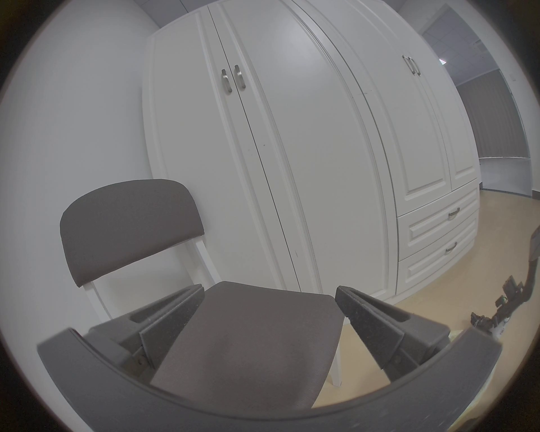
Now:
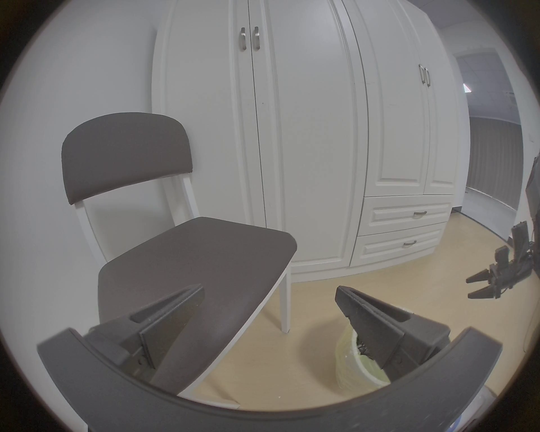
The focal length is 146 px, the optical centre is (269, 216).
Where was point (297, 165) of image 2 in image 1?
[318, 204]
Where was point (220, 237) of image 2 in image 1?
[247, 312]
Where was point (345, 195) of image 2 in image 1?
[377, 222]
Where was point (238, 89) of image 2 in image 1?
[234, 135]
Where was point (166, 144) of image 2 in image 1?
[169, 210]
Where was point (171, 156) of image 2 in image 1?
[178, 221]
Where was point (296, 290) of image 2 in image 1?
[341, 335]
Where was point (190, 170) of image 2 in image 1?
[201, 233]
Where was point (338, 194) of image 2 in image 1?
[369, 223]
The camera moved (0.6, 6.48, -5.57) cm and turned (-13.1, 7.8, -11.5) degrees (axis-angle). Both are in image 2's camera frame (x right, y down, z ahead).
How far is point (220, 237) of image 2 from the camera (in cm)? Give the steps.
Same point in image 1: (247, 312)
Lens distortion: too large to triangulate
Depth ≈ 33.7 cm
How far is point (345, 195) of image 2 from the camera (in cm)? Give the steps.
Same point in image 1: (377, 222)
Lens distortion: too large to triangulate
Depth ≈ 51.9 cm
